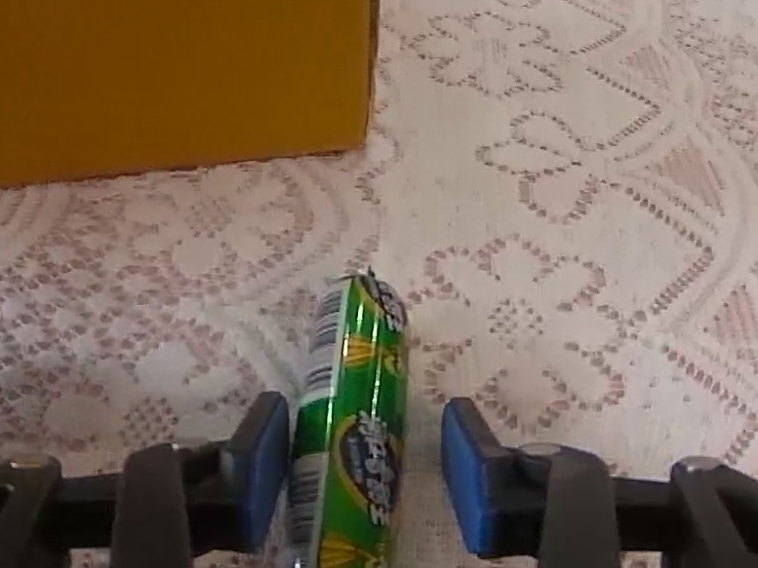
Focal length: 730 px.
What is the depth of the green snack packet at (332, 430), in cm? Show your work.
Physical span ≈ 2.0 cm
Endpoints: (294, 427), (403, 438)
Span in pixels = sqrt((403 - 294)^2 + (438 - 427)^2) = 110 px
Distance from the camera = focal length * physical span / span in pixels = 730 * 2.0 / 110 = 13.3 cm
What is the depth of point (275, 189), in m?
0.227
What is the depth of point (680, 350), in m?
0.189
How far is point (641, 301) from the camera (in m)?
0.201
